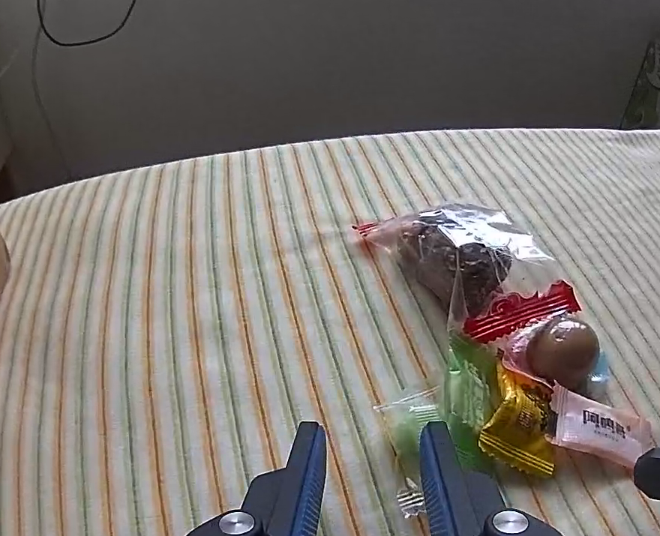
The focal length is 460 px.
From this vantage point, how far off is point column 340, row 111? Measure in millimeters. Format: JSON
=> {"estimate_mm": 658}
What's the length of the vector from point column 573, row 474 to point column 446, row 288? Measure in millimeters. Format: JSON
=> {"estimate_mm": 83}
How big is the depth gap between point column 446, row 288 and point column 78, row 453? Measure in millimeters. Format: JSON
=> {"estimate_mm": 41}
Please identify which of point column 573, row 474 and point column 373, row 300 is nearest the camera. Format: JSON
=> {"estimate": "point column 573, row 474"}
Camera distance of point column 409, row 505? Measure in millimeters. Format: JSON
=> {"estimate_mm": 122}
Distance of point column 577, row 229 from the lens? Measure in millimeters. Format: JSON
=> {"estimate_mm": 217}
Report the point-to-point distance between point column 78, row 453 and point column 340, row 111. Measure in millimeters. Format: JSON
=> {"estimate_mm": 611}
